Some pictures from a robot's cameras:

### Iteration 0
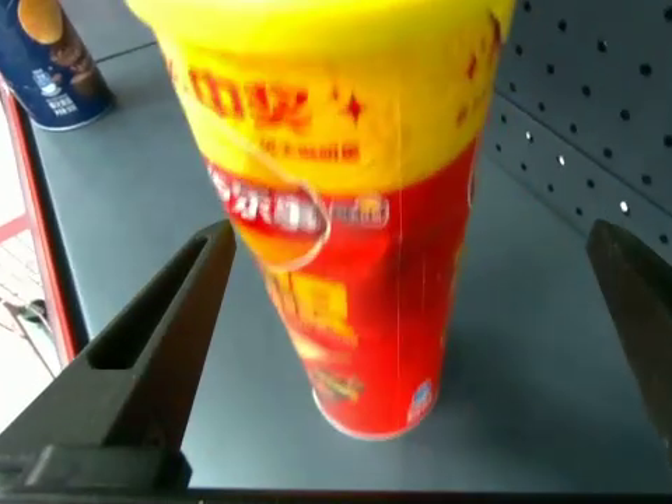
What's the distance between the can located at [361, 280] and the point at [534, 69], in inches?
approx. 8.8 in
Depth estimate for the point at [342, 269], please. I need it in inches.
approx. 4.4 in
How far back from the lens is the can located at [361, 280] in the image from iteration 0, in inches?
approx. 4.5 in

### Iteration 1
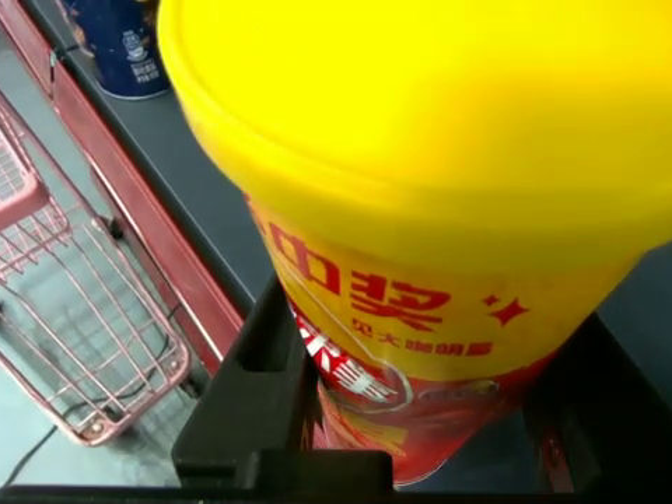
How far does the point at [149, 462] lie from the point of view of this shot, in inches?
approx. 41.5 in
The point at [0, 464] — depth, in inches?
approx. 42.2 in
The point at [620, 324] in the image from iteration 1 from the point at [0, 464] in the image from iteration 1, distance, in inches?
approx. 50.5 in

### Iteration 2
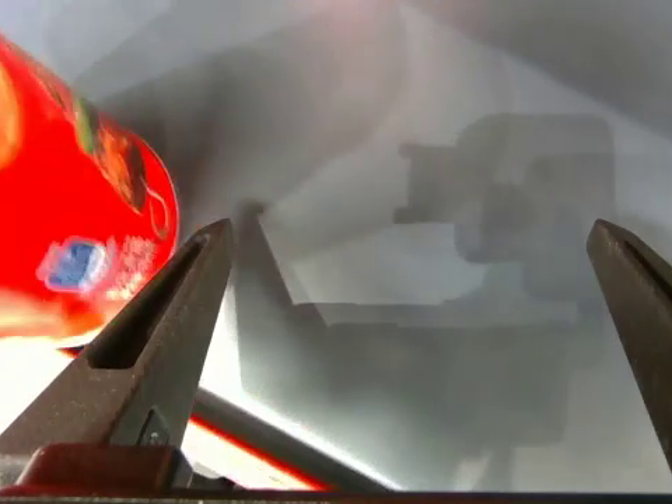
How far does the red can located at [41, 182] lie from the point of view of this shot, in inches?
approx. 3.4 in
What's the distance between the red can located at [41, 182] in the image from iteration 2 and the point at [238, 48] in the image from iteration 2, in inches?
approx. 3.3 in
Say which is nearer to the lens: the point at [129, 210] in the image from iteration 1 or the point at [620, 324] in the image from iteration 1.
the point at [620, 324] in the image from iteration 1
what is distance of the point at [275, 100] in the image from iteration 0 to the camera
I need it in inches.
approx. 3.0 in
